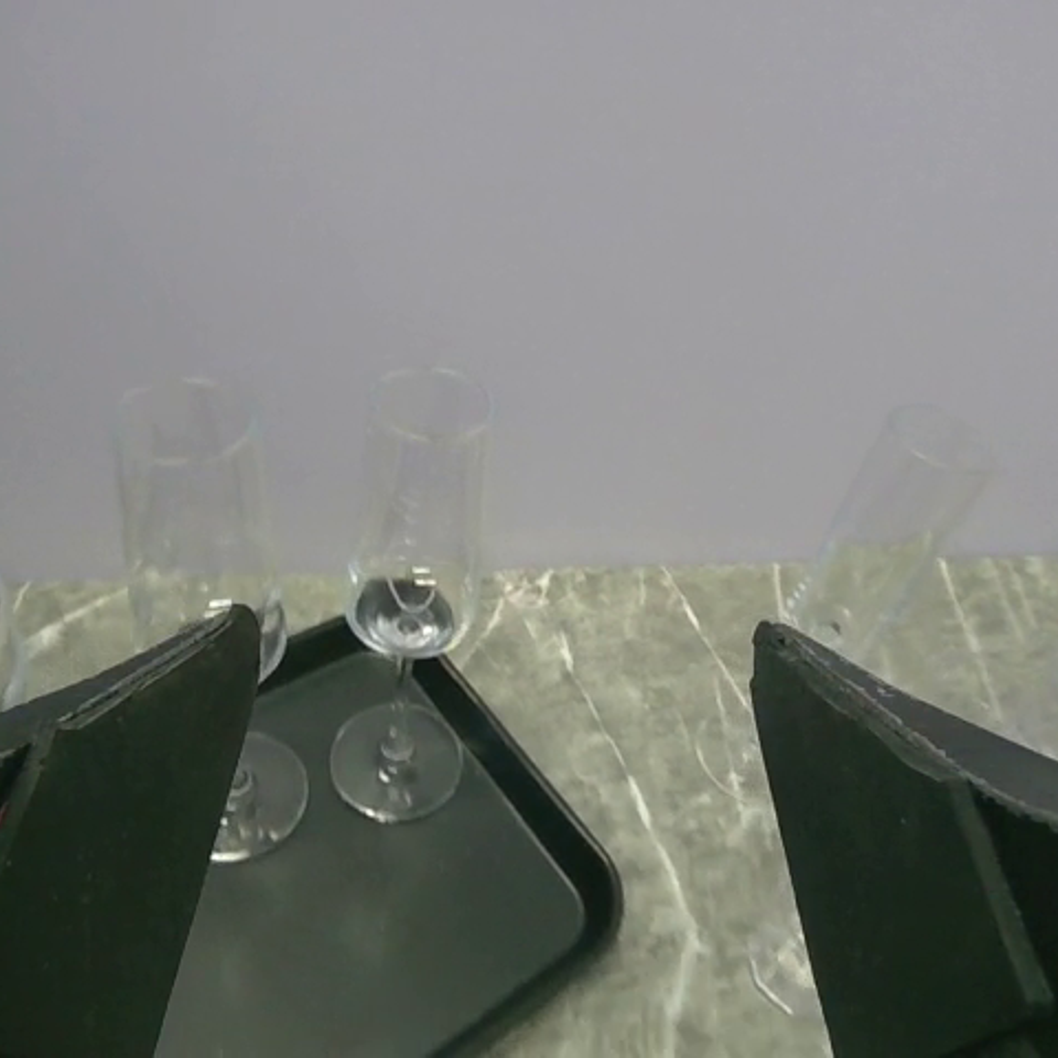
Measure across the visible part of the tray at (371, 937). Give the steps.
True size ≈ 16.8 cm
Edge pixels: (284, 847), (610, 942)
Size in pixels = √((610 - 284)² + (942 - 847)²) = 340 px
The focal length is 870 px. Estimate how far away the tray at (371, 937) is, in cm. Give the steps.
Depth = focal length × true size / size in pixels = 870 × 16.8 / 340 = 43.0 cm
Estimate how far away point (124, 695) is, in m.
0.104
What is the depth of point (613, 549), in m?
0.614
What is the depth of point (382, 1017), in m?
0.384
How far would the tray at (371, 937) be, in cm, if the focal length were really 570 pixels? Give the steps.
Depth = focal length × true size / size in pixels = 570 × 16.8 / 340 = 28.2 cm
